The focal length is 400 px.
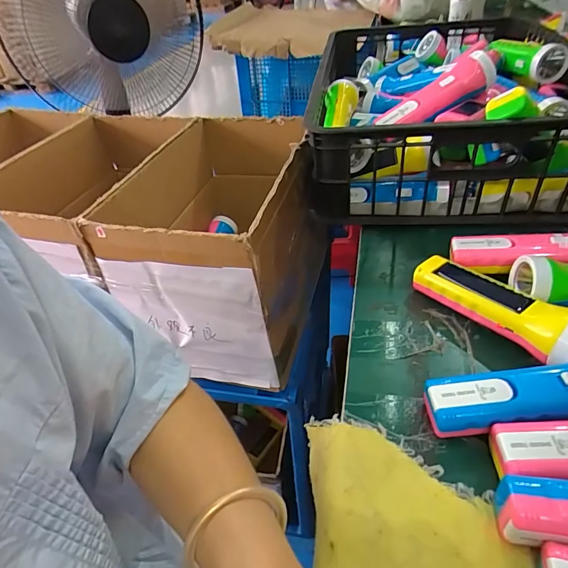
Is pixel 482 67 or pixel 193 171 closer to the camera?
pixel 482 67

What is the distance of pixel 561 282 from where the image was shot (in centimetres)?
37.1

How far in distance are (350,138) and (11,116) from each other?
2.387 ft

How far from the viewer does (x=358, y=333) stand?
404mm

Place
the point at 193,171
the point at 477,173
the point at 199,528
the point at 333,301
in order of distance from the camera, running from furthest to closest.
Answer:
1. the point at 333,301
2. the point at 193,171
3. the point at 477,173
4. the point at 199,528

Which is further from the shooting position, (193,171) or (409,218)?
(193,171)

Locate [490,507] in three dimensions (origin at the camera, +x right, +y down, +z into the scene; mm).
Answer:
(142, 153, 274)

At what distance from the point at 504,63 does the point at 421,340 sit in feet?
1.840

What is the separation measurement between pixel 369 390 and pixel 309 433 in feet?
0.223

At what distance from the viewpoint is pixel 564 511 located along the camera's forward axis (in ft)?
0.761

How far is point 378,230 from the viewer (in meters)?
0.528

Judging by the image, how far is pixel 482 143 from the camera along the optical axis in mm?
445

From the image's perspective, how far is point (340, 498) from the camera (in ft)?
0.945

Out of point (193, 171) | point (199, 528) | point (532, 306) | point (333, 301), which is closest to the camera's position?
point (199, 528)

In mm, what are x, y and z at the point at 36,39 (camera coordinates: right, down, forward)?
(-479, -473, 774)

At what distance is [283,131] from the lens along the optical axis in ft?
2.167

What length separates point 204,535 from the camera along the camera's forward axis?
21.1 centimetres

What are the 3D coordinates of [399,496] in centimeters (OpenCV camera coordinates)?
(8.2, 15.1, 28.4)

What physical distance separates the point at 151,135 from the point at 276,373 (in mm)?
505

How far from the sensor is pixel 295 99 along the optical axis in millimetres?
1504

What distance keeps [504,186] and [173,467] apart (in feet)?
1.554

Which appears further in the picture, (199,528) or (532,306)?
(532,306)

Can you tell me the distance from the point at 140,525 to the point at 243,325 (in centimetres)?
22.6
